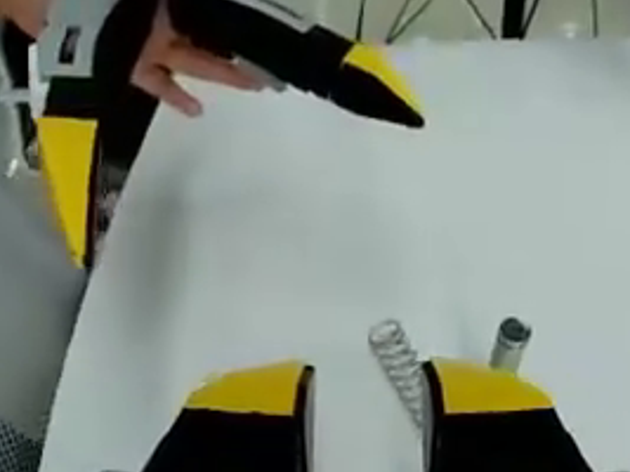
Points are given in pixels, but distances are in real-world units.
range the spot at pixel (x=71, y=5) to the spot at pixel (x=364, y=381)	8in.
the spot at pixel (x=572, y=378) to the spot at pixel (x=204, y=248) dist	8in.
viewer distance to the spot at pixel (x=10, y=248)	9in.
depth at the spot at pixel (x=71, y=5)	7in.
